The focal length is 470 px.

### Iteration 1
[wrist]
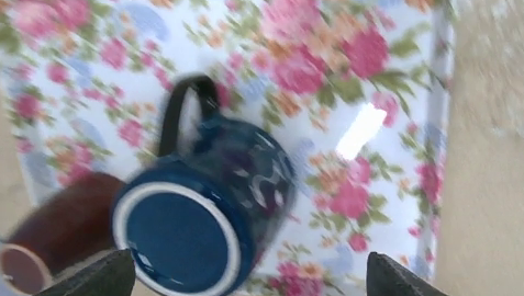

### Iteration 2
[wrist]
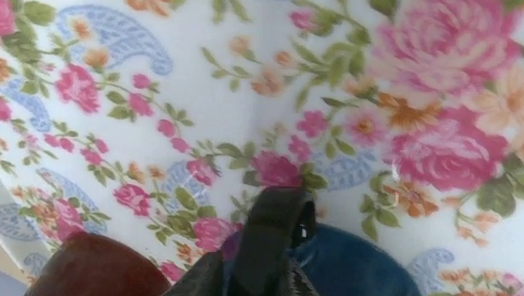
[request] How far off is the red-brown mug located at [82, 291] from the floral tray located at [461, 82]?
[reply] Going straight from the floral tray located at [461, 82] to the red-brown mug located at [82, 291] covers 18.1 centimeters.
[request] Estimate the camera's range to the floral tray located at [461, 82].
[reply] The range from the camera to the floral tray located at [461, 82] is 11.9 centimeters.
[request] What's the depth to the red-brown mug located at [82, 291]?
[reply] From where the picture was taken, the red-brown mug located at [82, 291] is about 21.2 centimeters away.
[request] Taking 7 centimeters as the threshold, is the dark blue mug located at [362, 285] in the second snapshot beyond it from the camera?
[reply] yep
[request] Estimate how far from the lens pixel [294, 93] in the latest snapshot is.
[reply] Pixel [294, 93] in the latest snapshot is at a depth of 13.9 centimeters.
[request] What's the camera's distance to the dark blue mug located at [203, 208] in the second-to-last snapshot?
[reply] In camera coordinates, the dark blue mug located at [203, 208] in the second-to-last snapshot has a depth of 22.5 centimeters.
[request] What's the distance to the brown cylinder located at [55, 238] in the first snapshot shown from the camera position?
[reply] The range from the camera to the brown cylinder located at [55, 238] in the first snapshot shown is 29.1 centimeters.
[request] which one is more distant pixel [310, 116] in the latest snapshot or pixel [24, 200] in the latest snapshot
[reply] Of pixel [310, 116] in the latest snapshot and pixel [24, 200] in the latest snapshot, the camera is farther from pixel [24, 200] in the latest snapshot.
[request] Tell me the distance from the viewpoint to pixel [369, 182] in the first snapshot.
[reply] The range from the camera to pixel [369, 182] in the first snapshot is 29.1 centimeters.
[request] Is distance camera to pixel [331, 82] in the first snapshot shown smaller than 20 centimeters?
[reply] nope
